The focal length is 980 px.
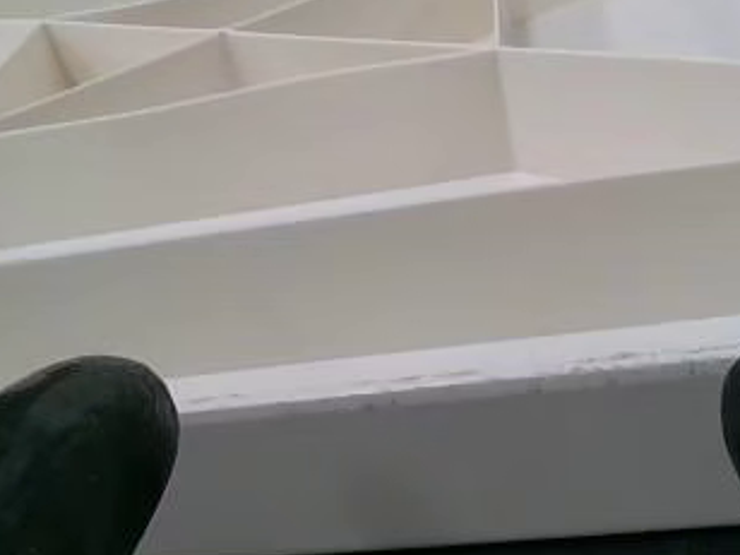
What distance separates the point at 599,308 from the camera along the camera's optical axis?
0.141 m

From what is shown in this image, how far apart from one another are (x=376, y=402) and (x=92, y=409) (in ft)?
0.173

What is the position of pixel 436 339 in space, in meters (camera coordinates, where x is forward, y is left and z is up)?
(0.147, -0.010, -0.009)

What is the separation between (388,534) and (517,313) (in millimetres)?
38

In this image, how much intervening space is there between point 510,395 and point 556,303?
2.3 cm

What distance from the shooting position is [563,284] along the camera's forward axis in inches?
5.58

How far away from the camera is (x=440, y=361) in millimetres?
136

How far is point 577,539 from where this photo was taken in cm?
14.3

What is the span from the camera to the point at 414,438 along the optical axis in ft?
0.432

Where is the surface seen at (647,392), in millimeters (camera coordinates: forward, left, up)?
(120, -34, -14)

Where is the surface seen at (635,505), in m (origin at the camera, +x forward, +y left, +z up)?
(0.133, -0.036, -0.031)

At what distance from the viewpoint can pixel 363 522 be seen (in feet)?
0.476

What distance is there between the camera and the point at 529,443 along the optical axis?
0.128 m

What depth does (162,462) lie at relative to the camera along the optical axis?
95mm

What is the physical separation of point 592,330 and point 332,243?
4.0 centimetres

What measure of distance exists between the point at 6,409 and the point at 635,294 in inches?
3.63

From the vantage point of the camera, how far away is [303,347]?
150 millimetres
